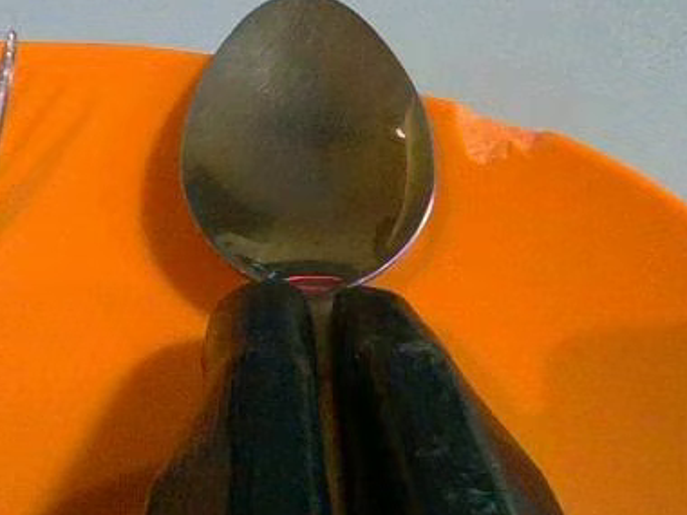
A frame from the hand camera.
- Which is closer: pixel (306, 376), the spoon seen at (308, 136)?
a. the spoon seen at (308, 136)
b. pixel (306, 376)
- b
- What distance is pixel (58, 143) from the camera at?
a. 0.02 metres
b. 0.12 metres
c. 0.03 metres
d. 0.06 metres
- b
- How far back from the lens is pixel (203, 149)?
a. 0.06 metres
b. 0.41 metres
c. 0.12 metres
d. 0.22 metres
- c
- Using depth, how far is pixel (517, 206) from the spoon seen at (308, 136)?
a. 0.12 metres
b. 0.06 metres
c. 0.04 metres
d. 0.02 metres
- c
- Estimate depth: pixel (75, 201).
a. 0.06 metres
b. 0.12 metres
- b
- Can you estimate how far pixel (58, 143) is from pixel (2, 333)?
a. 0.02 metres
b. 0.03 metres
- b
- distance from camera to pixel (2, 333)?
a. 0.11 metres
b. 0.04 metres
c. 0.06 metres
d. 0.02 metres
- a
